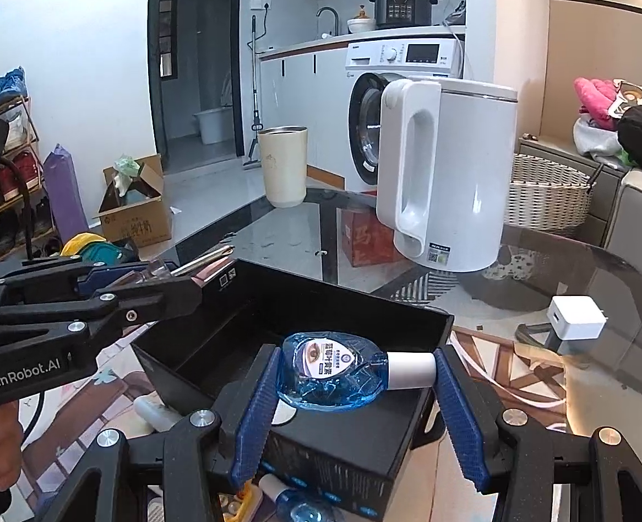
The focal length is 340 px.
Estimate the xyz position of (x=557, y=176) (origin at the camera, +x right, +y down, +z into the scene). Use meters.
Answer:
(0.795, -0.297, 0.921)

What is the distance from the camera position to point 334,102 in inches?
66.30

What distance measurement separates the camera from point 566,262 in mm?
389

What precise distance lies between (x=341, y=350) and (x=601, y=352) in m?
0.303

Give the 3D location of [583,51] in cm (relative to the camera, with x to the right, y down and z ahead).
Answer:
(108.3, -92.2, 90.0)

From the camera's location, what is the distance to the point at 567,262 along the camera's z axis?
38.6cm

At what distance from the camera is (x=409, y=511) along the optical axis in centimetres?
15.5

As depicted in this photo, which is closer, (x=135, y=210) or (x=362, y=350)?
(x=362, y=350)

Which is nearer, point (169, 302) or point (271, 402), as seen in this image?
point (271, 402)

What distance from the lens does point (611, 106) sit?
73.1 cm

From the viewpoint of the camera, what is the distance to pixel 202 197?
6.518ft

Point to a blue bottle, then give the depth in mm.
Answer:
(336, 372), 106 mm

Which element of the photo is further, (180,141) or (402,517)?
(180,141)

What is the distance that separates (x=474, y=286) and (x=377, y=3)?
1488mm

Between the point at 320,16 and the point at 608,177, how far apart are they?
237.8 cm

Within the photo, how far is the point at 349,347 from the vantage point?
114 millimetres

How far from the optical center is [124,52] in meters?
1.257

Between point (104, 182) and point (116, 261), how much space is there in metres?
1.110
